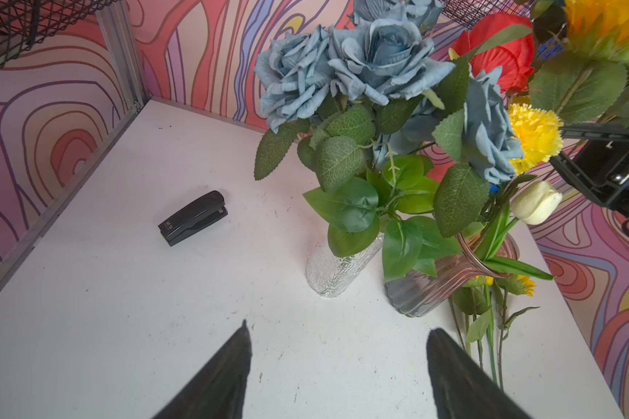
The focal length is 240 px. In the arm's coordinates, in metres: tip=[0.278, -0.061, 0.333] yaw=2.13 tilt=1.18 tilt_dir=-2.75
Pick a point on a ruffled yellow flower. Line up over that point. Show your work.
Ruffled yellow flower: at (537, 124)
Spot straight below the gripper: (249, 392)
Offset right in the picture ~ 0.177 m
Offset up in the picture ~ 0.170 m
Picture right, in the arm's axes = (cos(yaw), sin(yaw)) = (cos(2.13), sin(2.13)) = (-0.531, 0.848)
Picture up, in the arm's axes = (-sin(yaw), cos(yaw)) = (-0.848, -0.531)
Move = offset right * picture right + offset up * picture up = 0.177 * (-0.531, 0.848) + 0.170 * (-0.848, -0.531) = (-0.238, 0.060) m
Goal = tip + move = (0.278, -0.061) + (-0.238, 0.060) = (0.040, -0.001) m
Distance to move = sqrt((-0.238)**2 + 0.060**2) = 0.245 m
Lined up to begin with (within 0.02 m)? 0.245 >= 0.02, so no
